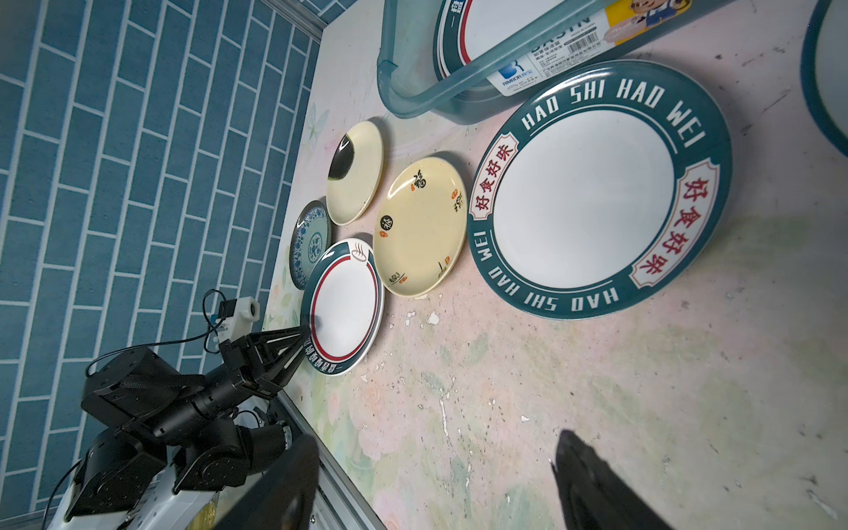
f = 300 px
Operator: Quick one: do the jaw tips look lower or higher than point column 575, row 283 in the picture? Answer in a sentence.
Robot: In the picture, the jaw tips appear lower than point column 575, row 283.
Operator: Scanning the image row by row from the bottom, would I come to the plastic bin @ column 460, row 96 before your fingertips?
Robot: No.
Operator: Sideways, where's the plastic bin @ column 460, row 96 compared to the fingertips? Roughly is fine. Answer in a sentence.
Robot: To line the gripper up with the plastic bin, it needs to move 0.03 m right.
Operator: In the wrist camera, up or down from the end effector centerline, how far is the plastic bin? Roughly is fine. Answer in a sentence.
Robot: Looking through the wrist camera, the vertical separation between the gripper's forward line and the plastic bin is 0.10 m up.
